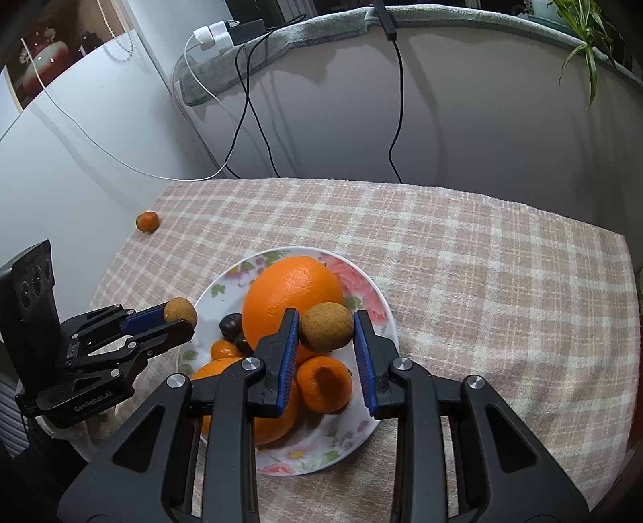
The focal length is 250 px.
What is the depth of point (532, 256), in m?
0.167
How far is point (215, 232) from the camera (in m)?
0.306
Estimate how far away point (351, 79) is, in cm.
29.9
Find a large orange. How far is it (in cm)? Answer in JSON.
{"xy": [297, 282], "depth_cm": 14.6}
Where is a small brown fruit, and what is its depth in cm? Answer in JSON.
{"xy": [326, 327], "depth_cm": 10.6}
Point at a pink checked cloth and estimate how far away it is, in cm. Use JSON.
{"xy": [517, 295], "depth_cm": 15.6}
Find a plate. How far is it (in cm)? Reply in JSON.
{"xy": [320, 440], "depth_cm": 12.3}
